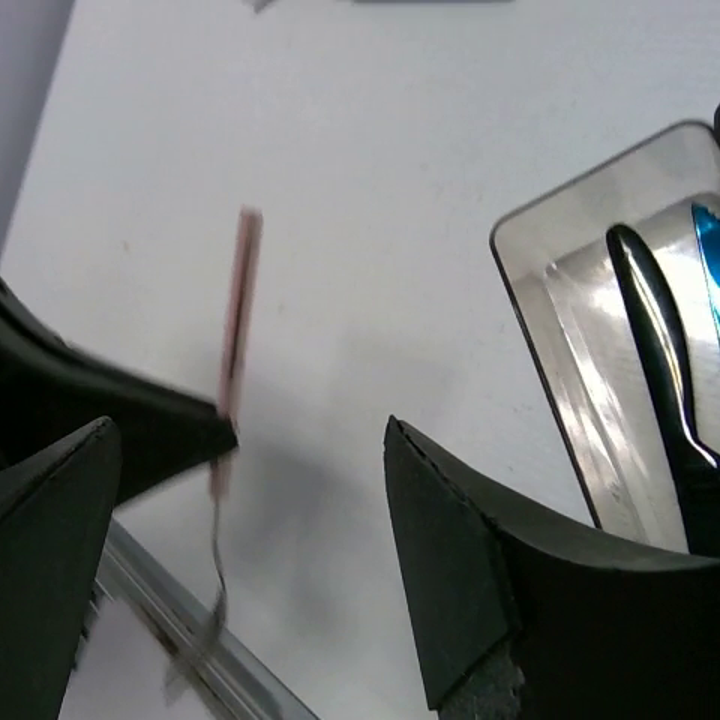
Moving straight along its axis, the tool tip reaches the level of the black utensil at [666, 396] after 5.7 cm.
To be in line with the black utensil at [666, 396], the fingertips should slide 16.1 cm to the right.
